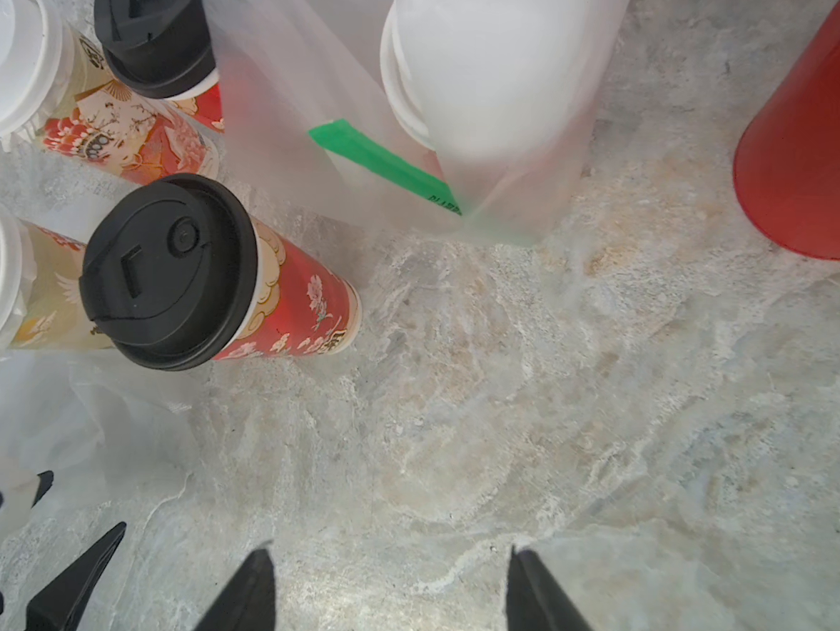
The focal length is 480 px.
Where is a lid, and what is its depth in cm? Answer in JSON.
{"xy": [170, 259], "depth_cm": 21.7}
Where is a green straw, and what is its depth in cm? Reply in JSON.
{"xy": [395, 170], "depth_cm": 17.3}
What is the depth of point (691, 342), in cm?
30.6
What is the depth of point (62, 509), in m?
0.447
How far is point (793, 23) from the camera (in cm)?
31.1
